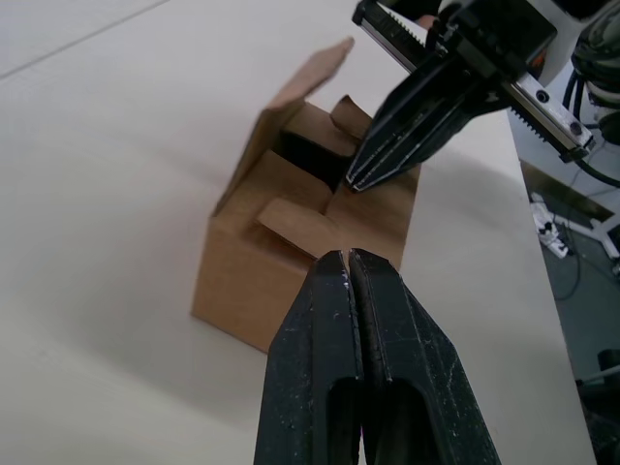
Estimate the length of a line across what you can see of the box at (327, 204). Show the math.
Actual span ≈ 6.8 cm
Endpoints: (239, 162), (404, 241)
Span in the image = sqrt((404 - 239)^2 + (241 - 162)^2) = 183 px
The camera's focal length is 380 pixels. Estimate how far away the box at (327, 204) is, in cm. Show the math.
Distance from the camera = focal length * actual span / span in the image = 380 * 6.8 / 183 = 14.1 cm
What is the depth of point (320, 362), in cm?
5.7
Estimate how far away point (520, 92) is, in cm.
14.9
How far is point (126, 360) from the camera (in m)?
0.151
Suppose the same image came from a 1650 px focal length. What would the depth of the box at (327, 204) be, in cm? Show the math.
Distance from the camera = focal length * actual span / span in the image = 1650 * 6.8 / 183 = 61.3 cm
